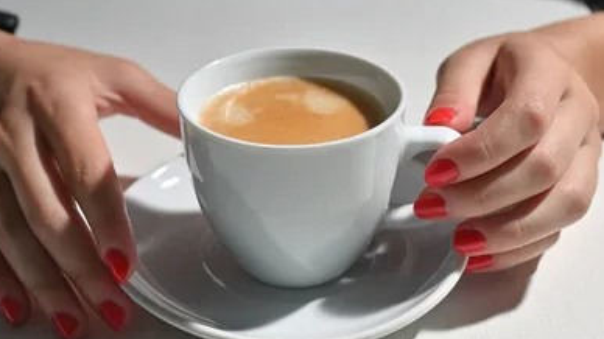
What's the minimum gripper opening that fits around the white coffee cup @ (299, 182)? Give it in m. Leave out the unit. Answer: 0.086
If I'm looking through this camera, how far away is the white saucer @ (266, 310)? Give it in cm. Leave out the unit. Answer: 51.7
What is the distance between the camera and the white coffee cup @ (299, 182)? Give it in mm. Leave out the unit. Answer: 488
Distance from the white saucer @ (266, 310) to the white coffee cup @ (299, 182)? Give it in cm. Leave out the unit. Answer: 5.8
